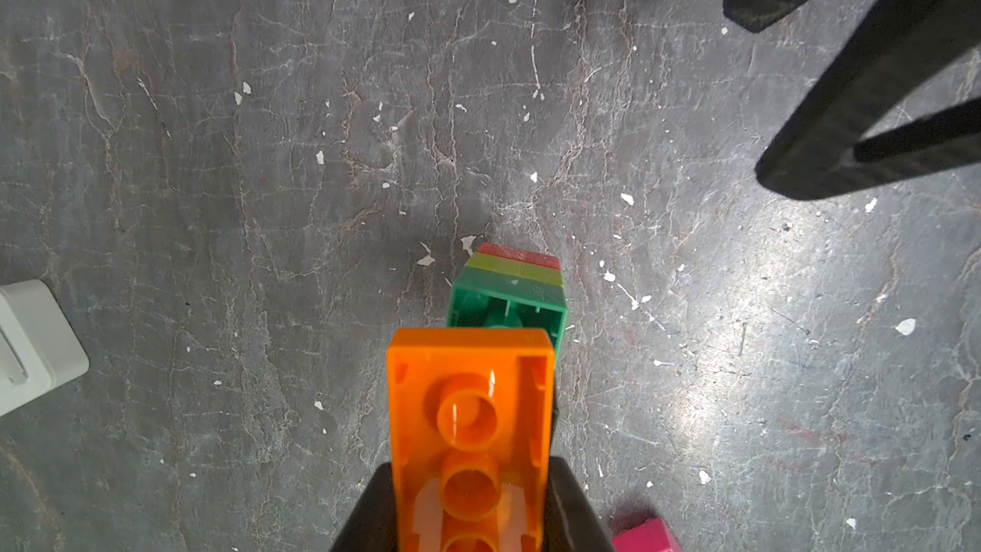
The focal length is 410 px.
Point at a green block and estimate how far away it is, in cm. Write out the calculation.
Location: (494, 300)
Edge pixels: (452, 293), (566, 320)
Span in the image = √((566 - 452)² + (320 - 293)²) = 117 px
Physical span ≈ 3.2 cm
Depth = focal length · physical span / span in the image = 410 · 3.2 / 117 = 11.2 cm
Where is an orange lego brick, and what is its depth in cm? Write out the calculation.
Location: (469, 378)
Edge pixels: (393, 477), (546, 478)
Span in the image = √((546 - 393)² + (478 - 477)²) = 153 px
Physical span ≈ 3.1 cm
Depth = focal length · physical span / span in the image = 410 · 3.1 / 153 = 8.3 cm
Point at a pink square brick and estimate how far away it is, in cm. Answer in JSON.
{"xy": [648, 549], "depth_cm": 20.7}
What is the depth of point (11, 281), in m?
0.272
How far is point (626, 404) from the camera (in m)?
0.214
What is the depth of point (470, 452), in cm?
8.3
